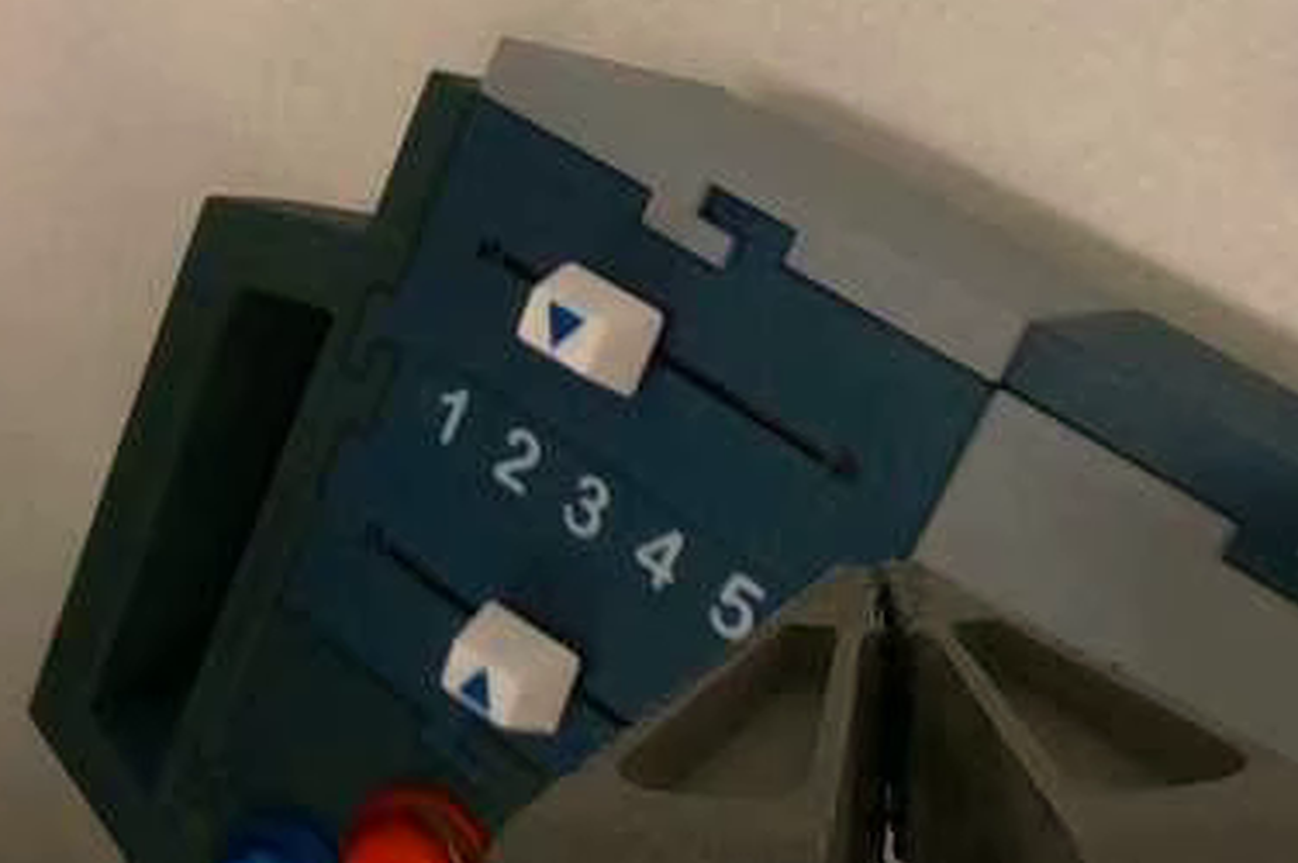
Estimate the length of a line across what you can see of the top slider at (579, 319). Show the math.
Real span ≈ 2.0 cm
Opposite edges: (528, 294), (652, 356)
Span in the image = √((652 - 528)² + (356 - 294)²) = 139 px
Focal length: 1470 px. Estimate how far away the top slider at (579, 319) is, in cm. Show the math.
Distance = focal length × real span / span in the image = 1470 × 2.0 / 139 = 21.2 cm
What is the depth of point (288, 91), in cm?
36.9
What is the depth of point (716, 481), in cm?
22.4
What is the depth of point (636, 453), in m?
0.23
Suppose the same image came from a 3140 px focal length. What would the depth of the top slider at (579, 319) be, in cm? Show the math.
Distance = focal length × real span / span in the image = 3140 × 2.0 / 139 = 45.2 cm
